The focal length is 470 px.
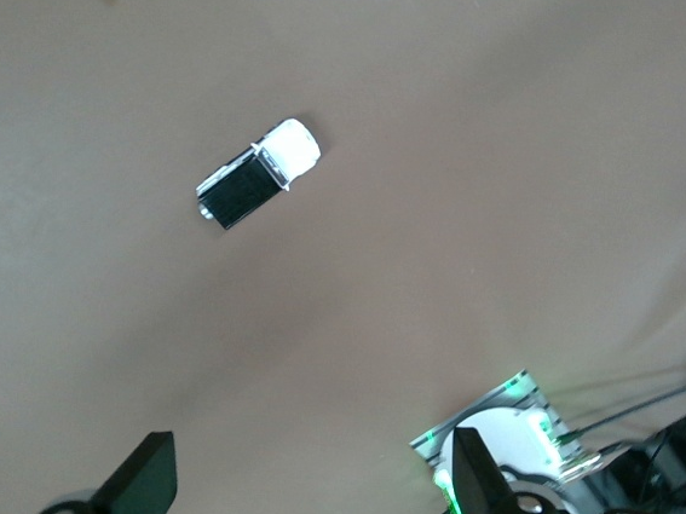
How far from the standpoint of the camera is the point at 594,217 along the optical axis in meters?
0.57

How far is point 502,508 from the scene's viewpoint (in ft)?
0.34

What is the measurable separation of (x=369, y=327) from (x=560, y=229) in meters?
0.26

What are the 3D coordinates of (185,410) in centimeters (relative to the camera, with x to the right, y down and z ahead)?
(-20.3, 19.9, 60.2)

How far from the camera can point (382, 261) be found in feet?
1.82

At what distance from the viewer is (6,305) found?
0.52 meters

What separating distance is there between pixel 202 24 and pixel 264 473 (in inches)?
22.47

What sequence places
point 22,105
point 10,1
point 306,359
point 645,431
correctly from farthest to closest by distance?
1. point 645,431
2. point 306,359
3. point 22,105
4. point 10,1

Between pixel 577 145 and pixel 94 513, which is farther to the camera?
pixel 577 145

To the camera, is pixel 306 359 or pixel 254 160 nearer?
pixel 254 160

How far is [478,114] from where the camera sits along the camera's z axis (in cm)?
50.2

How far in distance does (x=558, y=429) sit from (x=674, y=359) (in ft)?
0.65

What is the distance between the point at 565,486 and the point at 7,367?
717 millimetres

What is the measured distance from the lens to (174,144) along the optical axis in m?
0.48

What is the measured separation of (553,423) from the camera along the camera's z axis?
695mm

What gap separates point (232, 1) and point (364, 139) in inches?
7.07

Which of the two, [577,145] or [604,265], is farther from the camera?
[604,265]

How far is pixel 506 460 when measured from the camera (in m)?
0.59

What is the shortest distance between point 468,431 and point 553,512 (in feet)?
0.15

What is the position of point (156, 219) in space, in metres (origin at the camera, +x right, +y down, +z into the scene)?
(-0.200, -0.040, 0.504)

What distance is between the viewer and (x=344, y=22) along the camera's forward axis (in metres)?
0.45

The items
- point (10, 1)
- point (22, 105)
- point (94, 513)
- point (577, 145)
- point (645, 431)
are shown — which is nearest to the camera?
point (94, 513)

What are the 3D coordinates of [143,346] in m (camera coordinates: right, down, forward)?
(-0.239, 0.107, 0.559)
